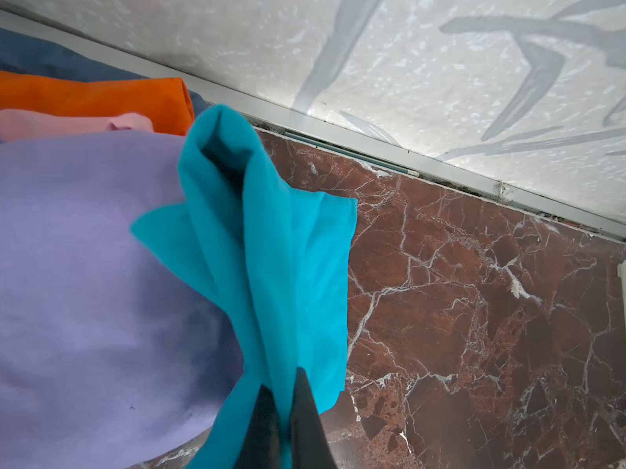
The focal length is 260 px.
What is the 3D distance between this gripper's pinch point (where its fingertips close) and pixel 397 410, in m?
0.275

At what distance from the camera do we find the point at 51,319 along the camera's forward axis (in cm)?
9.9

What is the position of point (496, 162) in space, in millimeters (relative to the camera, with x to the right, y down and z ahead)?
(236, -88, 367)

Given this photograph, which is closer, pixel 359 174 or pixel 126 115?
pixel 126 115

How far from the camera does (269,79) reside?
0.257 m

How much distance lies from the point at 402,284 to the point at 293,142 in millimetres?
197

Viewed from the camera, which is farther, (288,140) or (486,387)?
(486,387)

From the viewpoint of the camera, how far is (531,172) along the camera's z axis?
1.276 ft

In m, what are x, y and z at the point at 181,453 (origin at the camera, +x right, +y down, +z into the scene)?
(-0.115, 0.178, 0.218)

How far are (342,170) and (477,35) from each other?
0.475ft

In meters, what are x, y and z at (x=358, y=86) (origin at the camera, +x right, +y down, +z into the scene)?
(0.042, -0.132, 0.256)

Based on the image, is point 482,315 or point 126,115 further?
point 482,315

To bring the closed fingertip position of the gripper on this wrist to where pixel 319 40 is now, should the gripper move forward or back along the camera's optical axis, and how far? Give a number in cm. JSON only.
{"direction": "forward", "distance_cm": 11.7}

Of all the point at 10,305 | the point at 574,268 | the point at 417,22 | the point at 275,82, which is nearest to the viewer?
the point at 10,305

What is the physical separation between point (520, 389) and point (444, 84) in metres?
0.386

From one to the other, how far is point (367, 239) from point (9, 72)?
1.075 feet

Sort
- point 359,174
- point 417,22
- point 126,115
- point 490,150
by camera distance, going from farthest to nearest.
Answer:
point 490,150, point 359,174, point 417,22, point 126,115

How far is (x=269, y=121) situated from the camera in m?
0.285

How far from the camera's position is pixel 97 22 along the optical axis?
0.674 feet

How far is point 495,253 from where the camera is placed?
1.250ft

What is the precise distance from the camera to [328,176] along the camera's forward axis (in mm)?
289

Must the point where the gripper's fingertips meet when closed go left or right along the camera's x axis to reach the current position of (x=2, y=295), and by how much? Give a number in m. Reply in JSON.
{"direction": "left", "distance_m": 0.110}

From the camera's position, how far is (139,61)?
236mm

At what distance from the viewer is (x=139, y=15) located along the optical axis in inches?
7.80

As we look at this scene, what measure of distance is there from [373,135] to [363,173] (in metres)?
0.058

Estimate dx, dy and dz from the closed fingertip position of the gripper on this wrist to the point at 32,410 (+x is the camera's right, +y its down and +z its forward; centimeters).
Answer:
(-11.3, 2.2, 1.0)

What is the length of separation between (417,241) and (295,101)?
0.684 feet
